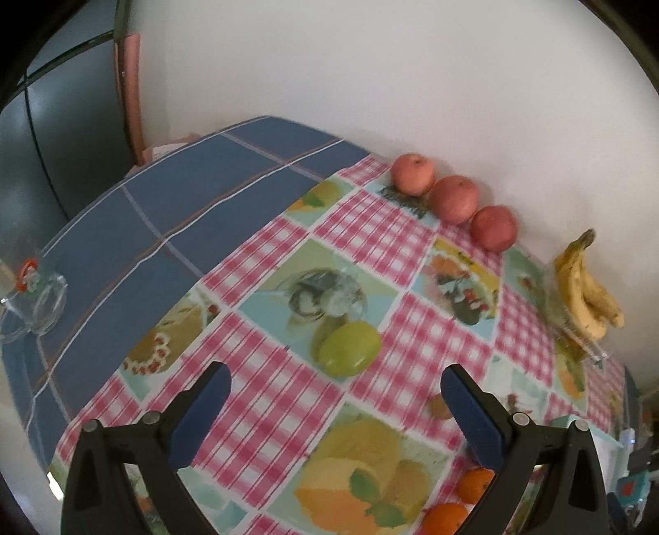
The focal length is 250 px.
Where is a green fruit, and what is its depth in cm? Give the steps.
Pixel: (350, 349)
Edges: (326, 373), (373, 326)
Size in pixels = √((373 − 326)² + (373 − 326)²) = 66 px
True size ≈ 4.9 cm
Distance from the camera = focal length × true size ÷ size in pixels = 250 × 4.9 ÷ 66 = 18.6 cm
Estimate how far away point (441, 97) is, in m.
0.287
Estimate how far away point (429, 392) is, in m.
0.198
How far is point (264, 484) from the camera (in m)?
0.136
